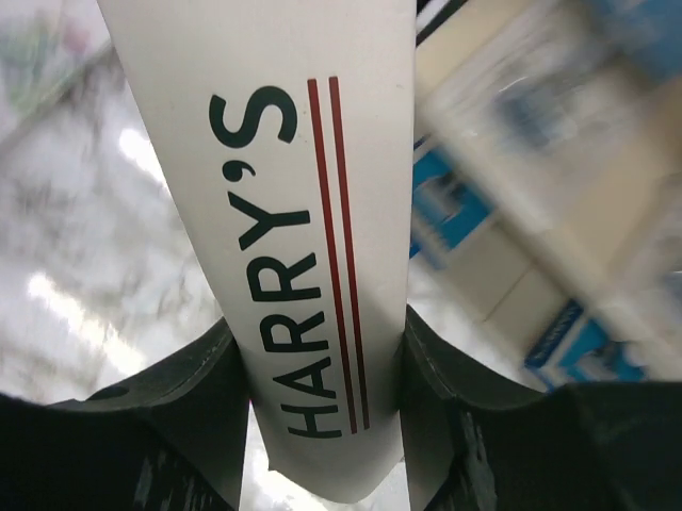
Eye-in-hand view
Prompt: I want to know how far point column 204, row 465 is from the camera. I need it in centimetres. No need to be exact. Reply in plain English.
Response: From where the picture was taken, point column 204, row 465 is about 8 cm away.

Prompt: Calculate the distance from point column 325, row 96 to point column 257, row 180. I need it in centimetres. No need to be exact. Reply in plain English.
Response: The actual distance between point column 325, row 96 and point column 257, row 180 is close to 2 cm.

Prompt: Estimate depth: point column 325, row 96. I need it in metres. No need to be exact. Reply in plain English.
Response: Point column 325, row 96 appears at a camera distance of 0.07 m.

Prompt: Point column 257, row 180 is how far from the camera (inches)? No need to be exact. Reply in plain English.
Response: Point column 257, row 180 lies at roughly 3 in from the camera.

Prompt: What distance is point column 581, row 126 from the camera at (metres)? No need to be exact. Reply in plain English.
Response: The camera is separated from point column 581, row 126 by 0.25 m.

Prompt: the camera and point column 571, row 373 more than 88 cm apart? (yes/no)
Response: No

